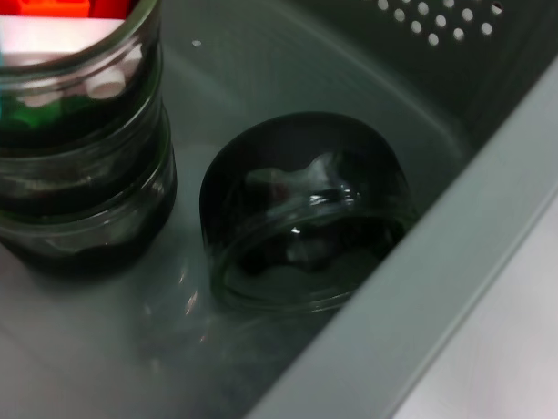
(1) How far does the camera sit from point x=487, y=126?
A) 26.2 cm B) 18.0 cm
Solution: A) 26.2 cm
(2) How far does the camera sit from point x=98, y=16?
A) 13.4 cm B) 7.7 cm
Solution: A) 13.4 cm
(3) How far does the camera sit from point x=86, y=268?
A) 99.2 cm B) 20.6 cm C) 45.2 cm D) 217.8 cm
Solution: B) 20.6 cm
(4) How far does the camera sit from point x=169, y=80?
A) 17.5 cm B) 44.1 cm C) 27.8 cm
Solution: C) 27.8 cm
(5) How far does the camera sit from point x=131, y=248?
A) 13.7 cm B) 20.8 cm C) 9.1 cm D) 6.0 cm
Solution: B) 20.8 cm
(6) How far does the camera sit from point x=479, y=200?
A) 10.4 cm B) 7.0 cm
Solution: B) 7.0 cm
